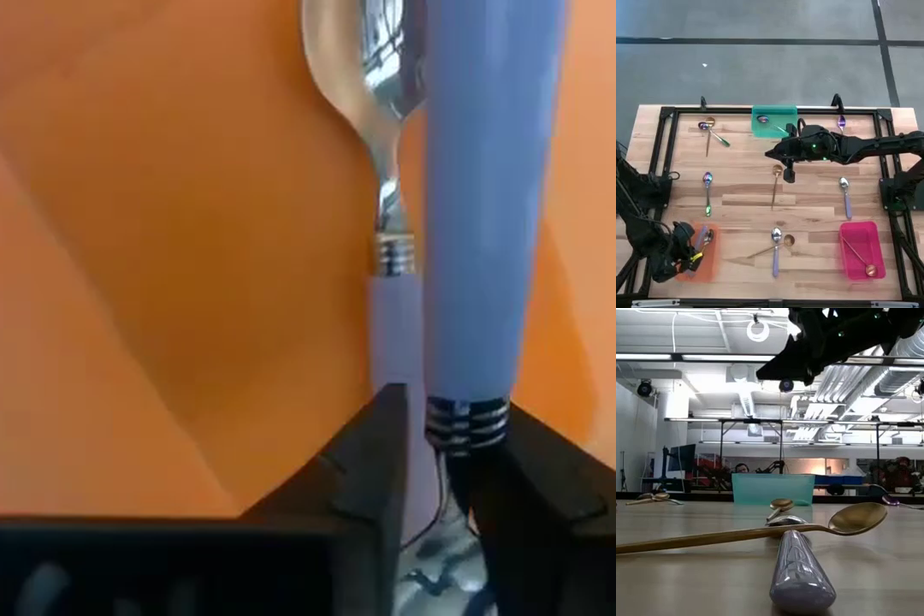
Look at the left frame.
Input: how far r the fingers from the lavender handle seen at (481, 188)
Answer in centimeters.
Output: about 5.4 centimeters
